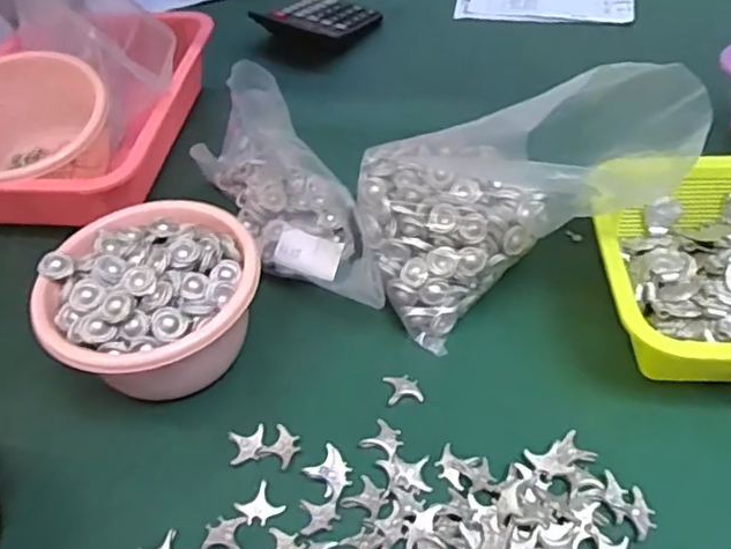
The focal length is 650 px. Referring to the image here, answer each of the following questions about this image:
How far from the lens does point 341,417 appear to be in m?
0.45

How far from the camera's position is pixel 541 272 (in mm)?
534

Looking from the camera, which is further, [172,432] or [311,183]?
[311,183]

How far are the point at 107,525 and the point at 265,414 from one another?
0.12 metres

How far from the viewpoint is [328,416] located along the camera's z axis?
17.80 inches

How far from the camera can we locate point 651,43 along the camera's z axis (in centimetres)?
76.8

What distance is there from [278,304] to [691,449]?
0.31m

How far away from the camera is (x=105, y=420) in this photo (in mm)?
450

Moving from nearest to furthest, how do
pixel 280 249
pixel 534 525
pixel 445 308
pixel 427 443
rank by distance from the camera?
pixel 534 525
pixel 427 443
pixel 445 308
pixel 280 249

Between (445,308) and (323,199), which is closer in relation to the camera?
(445,308)

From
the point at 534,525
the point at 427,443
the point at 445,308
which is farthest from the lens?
the point at 445,308

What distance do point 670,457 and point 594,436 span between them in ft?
0.16

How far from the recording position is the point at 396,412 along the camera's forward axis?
0.46 meters

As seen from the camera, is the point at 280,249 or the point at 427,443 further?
the point at 280,249

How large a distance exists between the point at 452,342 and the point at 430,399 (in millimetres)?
52

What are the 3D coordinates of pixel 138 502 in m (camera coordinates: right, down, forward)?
(-0.144, 0.144, 0.413)

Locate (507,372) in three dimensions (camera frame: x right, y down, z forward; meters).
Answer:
(0.103, 0.071, 0.470)

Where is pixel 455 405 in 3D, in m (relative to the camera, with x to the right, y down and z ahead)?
(0.063, 0.092, 0.455)

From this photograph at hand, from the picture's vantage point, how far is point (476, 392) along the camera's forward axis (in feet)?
1.51

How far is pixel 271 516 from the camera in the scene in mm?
408

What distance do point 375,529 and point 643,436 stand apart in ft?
0.61

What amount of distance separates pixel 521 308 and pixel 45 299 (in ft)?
1.14

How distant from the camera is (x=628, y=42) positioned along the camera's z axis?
0.78 metres
